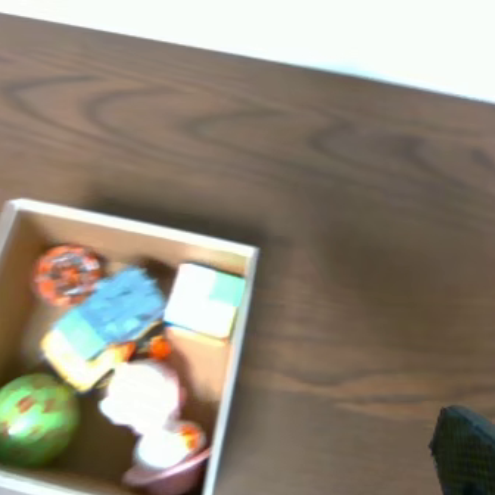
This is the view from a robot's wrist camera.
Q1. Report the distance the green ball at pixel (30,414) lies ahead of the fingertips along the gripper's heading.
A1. 19.6cm

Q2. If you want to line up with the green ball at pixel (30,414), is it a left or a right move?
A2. left

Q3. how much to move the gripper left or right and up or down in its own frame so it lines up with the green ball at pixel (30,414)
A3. left by 12.8cm, then down by 17.3cm

